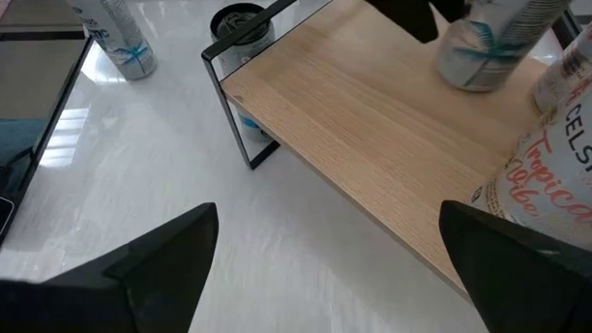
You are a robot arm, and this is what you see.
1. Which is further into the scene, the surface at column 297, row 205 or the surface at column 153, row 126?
the surface at column 153, row 126
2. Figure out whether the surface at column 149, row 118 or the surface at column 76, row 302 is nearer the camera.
the surface at column 76, row 302
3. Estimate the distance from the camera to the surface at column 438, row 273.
approximately 187 millimeters
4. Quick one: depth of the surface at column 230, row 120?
approximately 294 millimeters
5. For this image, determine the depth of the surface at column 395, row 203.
approximately 205 millimeters
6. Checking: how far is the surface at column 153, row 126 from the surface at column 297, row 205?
approximately 227 millimeters
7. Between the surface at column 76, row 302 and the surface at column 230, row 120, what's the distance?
approximately 255 millimeters
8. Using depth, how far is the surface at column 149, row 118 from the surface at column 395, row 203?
approximately 360 millimeters
